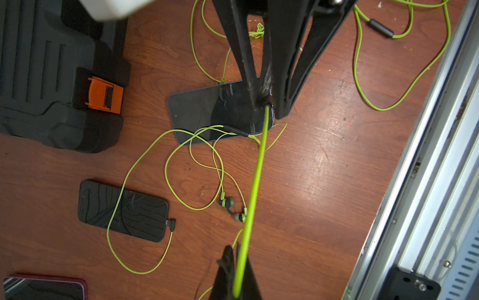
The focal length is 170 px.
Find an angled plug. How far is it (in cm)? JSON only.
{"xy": [171, 224], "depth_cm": 27.7}
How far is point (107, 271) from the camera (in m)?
0.30
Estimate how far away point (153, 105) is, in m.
0.27
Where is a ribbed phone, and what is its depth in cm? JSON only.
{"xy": [121, 210], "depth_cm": 28.1}
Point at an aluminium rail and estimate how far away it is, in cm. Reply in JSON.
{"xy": [428, 156], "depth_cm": 24.3}
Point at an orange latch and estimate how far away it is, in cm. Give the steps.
Pixel: (104, 95)
Endpoints: (101, 110), (107, 81)
Apparent size = sqrt((107 - 101)**2 + (110 - 81)**2) = 30 px
True size ~ 3.6 cm
Distance = focal length * true size / apparent size = 170 * 3.6 / 30 = 20.4 cm
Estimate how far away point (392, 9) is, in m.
0.23
